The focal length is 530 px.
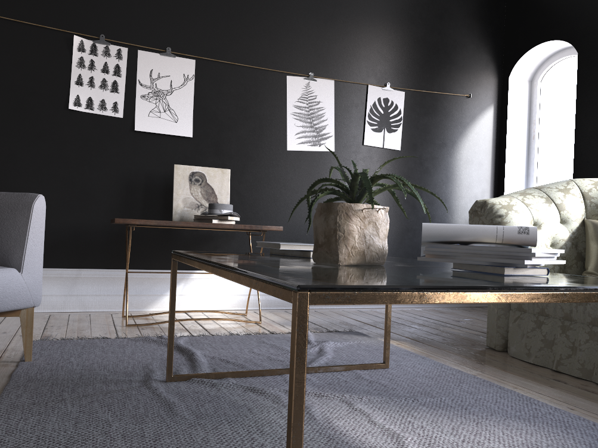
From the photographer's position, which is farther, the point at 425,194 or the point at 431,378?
the point at 425,194

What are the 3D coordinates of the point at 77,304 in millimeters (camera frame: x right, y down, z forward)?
(-1683, 613, 4000)

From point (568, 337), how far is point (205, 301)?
8.92 feet

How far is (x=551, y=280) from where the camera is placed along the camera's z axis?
1.32 meters

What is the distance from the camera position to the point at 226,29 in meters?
4.49

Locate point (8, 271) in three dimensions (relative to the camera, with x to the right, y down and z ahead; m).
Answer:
(-1.29, 0.21, 2.35)

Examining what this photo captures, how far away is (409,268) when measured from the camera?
64.0 inches

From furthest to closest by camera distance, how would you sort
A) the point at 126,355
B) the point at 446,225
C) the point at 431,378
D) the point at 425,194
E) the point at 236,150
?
the point at 425,194
the point at 236,150
the point at 126,355
the point at 431,378
the point at 446,225

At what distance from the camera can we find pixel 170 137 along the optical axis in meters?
4.31

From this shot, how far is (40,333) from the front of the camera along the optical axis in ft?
10.3

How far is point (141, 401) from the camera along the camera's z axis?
196cm

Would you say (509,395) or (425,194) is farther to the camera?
(425,194)

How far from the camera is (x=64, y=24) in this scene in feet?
13.2

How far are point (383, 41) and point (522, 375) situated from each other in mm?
3484

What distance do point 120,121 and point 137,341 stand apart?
1.94 metres

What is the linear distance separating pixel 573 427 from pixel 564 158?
397 centimetres

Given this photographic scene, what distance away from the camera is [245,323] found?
3.82 meters

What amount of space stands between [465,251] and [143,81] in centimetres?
342

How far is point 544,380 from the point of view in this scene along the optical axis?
8.41 ft

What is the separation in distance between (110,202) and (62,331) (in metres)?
1.22

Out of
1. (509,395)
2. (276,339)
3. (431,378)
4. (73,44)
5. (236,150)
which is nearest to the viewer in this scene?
(509,395)

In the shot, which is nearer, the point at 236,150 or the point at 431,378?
the point at 431,378

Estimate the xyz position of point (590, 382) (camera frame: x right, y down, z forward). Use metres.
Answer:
(1.42, 0.77, 2.57)
